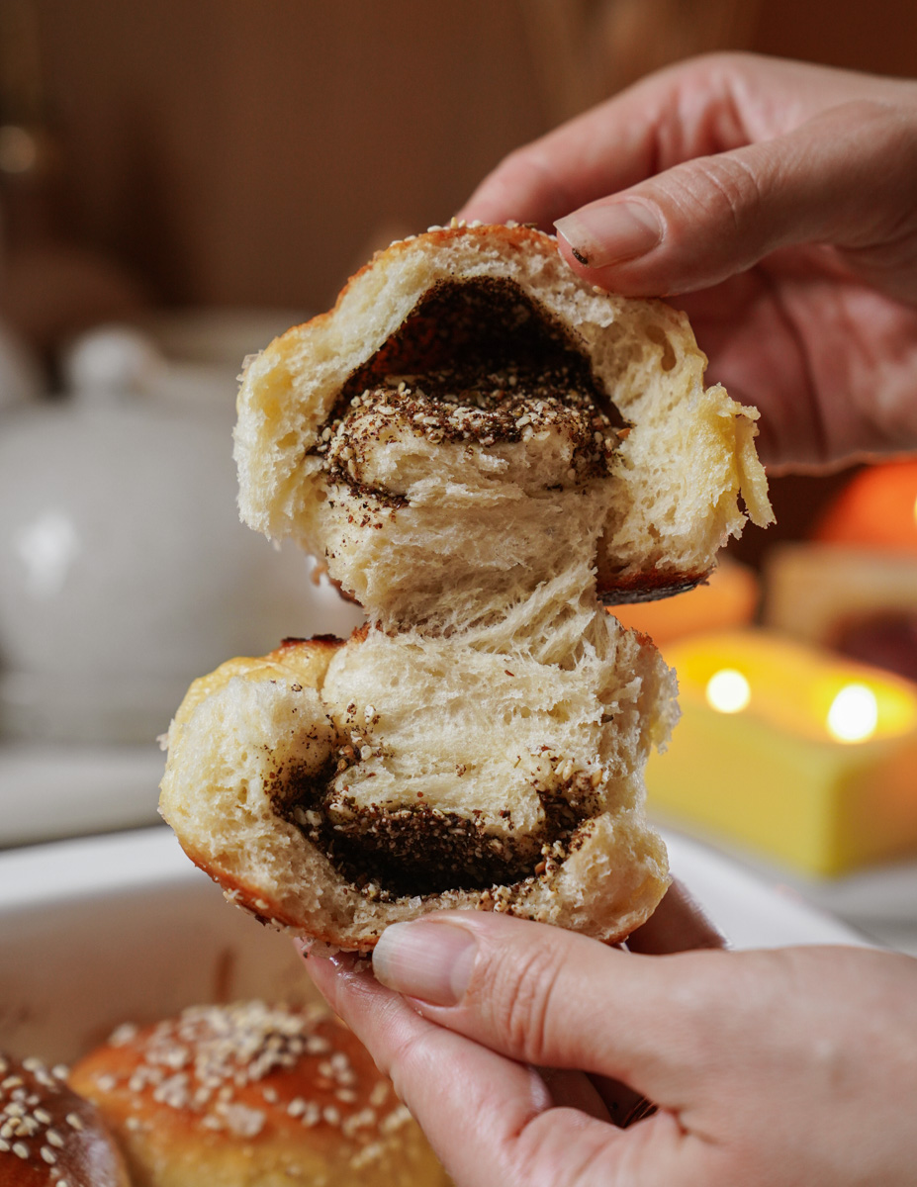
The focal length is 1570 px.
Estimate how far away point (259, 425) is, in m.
0.245
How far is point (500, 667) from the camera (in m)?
0.253
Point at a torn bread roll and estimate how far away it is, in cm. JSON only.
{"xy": [463, 594], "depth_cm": 25.8}
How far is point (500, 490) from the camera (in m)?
0.245
